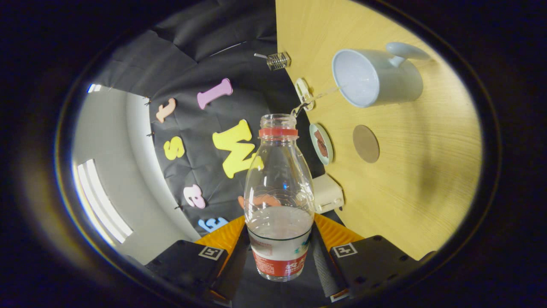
Straight-line distance, the point at (x=175, y=208) to the point at (x=299, y=59)?
A. 116 cm B. 181 cm C. 443 cm D. 283 cm

B. 181 cm

Along the viewing direction, how far away is the point at (x=286, y=191)?
A. 9 cm B. 7 cm

A. 9 cm

Estimate the distance from the camera to the point at (x=175, y=208).
A. 118 cm B. 77 cm

A. 118 cm

